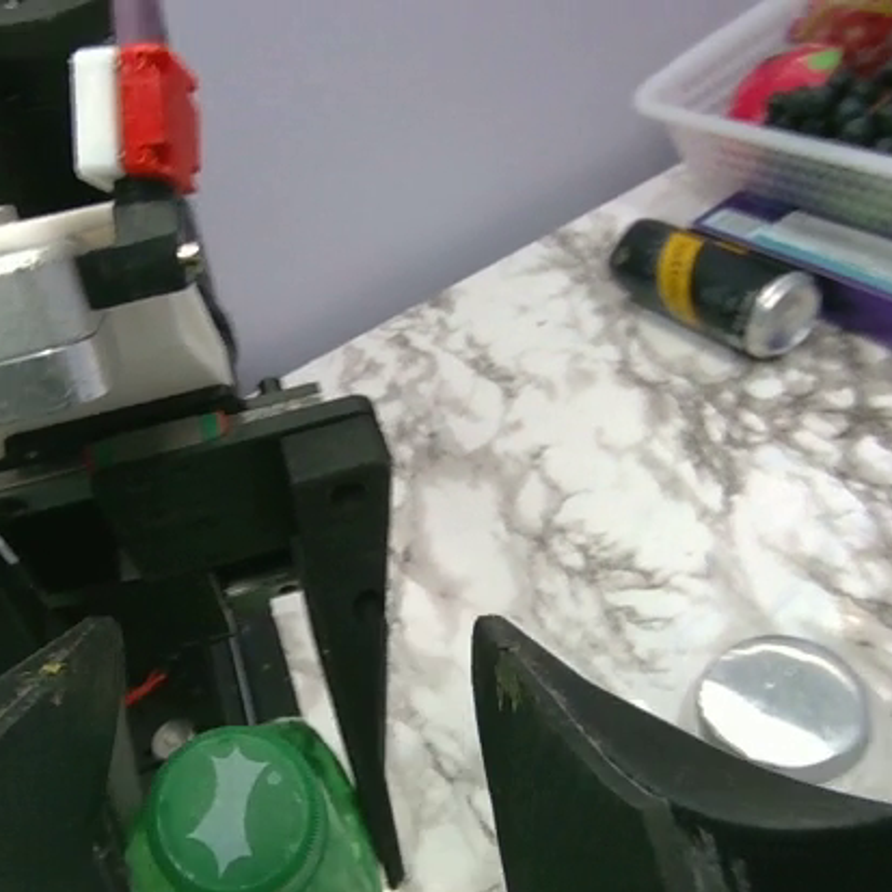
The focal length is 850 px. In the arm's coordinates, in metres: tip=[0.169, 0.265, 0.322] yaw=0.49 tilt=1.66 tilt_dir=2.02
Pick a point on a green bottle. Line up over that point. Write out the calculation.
Green bottle: pixel (253, 869)
Where the gripper would land: below the image
Gap right in the image ~ -0.011 m
Gap up in the image ~ -0.035 m, after correcting for the viewing angle (in raw pixels, the point is above the landing spot)
Image right, in the arm's axes = (cos(yaw), sin(yaw)) = (cos(0.49), sin(0.49)) = (0.882, 0.471)
Image up, in the arm's axes = (-sin(yaw), cos(yaw)) = (-0.471, 0.882)
Move = gap right * image right + gap up * image up = -0.011 * (0.882, 0.471) + (-0.035) * (-0.471, 0.882) = (0.007, -0.036) m
New position = tip + move = (0.169, 0.265) + (0.007, -0.036) = (0.176, 0.229) m
Distance to move = sqrt(0.007**2 + (-0.036)**2) = 0.037 m
Lined up to begin with (within 0.02 m)? 0.037 >= 0.02, so no
